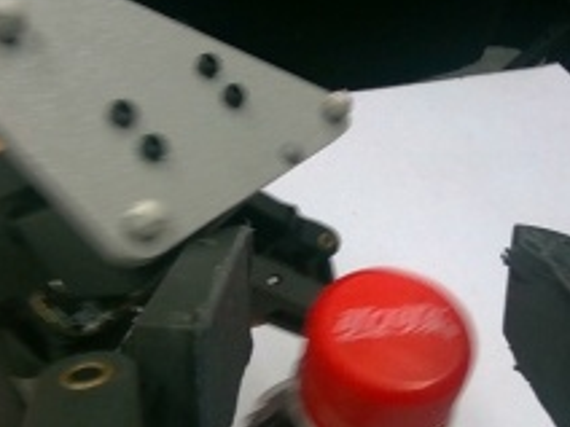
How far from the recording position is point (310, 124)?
109 mm

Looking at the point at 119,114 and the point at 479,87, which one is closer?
the point at 119,114

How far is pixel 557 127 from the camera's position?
0.51m

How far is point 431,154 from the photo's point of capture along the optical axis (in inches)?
18.59

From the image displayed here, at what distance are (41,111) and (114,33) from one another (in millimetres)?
17

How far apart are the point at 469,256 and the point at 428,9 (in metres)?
1.13

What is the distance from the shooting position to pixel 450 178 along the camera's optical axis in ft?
1.48

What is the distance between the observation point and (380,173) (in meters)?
0.45

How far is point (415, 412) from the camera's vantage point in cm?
10.4

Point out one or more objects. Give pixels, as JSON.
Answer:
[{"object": "red cap", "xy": [383, 361]}]

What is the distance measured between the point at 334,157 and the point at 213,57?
1.227ft

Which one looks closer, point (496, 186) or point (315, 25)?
point (496, 186)

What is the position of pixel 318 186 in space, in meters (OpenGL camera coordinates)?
(0.026, 0.020, -0.439)

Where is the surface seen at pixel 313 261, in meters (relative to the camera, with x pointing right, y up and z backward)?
(0.009, -0.014, -0.171)

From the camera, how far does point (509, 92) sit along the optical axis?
542 millimetres

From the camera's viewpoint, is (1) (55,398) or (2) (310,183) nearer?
(1) (55,398)

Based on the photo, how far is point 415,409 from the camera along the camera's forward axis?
4.07 inches

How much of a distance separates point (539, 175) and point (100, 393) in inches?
17.96
